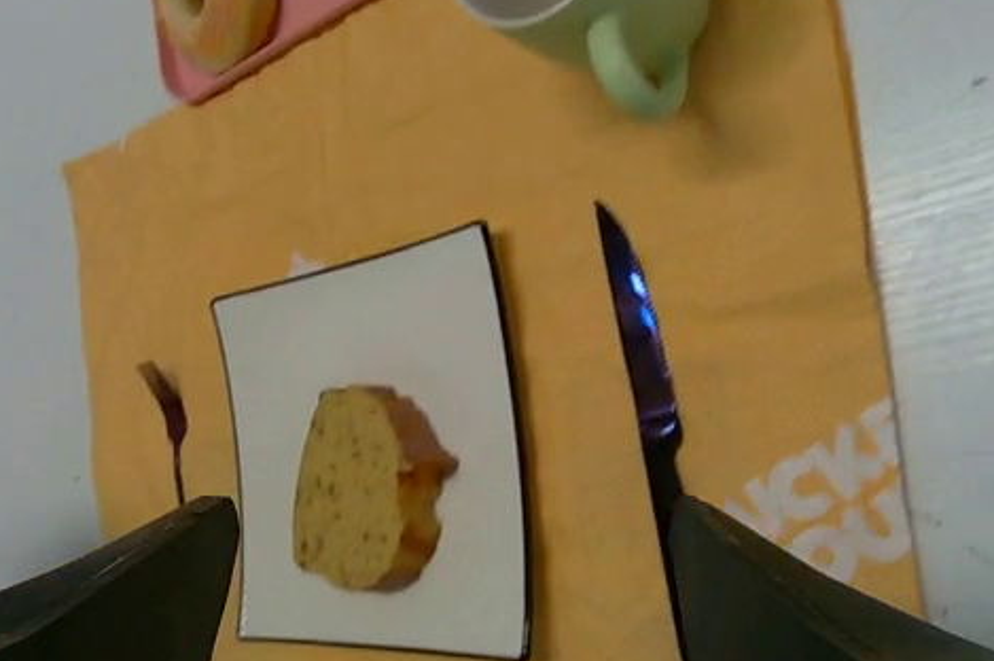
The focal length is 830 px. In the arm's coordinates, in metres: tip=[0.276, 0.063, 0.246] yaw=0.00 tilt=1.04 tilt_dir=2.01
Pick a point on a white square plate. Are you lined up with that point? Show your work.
White square plate: pixel (410, 320)
Going straight down, the gripper lands at: (809, 471)
Offset right in the picture ≈ -0.197 m
Offset up in the picture ≈ 0.074 m
Picture right, in the arm's axes = (cos(yaw), sin(yaw)) = (cos(0.00), sin(0.00)) = (1.000, 0.000)
Picture up, in the arm's axes = (-sin(yaw), cos(yaw)) = (0.000, 1.000)
Move = offset right × picture right + offset up × picture up = -0.197 × (1.000, 0.000) + 0.074 × (0.000, 1.000) = (-0.197, 0.074) m
New position = tip + move = (0.276, 0.063) + (-0.197, 0.074) = (0.079, 0.137) m
Distance to move = √((-0.197)² + 0.074²) = 0.210 m
Lined up (within 0.02 m)? 0.210 ≥ 0.02, so no
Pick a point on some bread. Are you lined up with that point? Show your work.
Bread: pixel (376, 465)
Going straight down, the gripper lands at: (809, 471)
Offset right in the picture ≈ -0.210 m
Offset up in the picture ≈ -0.002 m
Picture right, in the arm's axes = (cos(yaw), sin(yaw)) = (cos(0.00), sin(0.00)) = (1.000, 0.000)
Picture up, in the arm's axes = (-sin(yaw), cos(yaw)) = (0.000, 1.000)
Move = offset right × picture right + offset up × picture up = -0.210 × (1.000, 0.000) + (-0.002) × (0.000, 1.000) = (-0.210, -0.002) m
New position = tip + move = (0.276, 0.063) + (-0.210, -0.002) = (0.066, 0.061) m
Distance to move = √((-0.210)² + (-0.002)²) = 0.210 m
Lined up (within 0.02 m)? 0.210 ≥ 0.02, so no
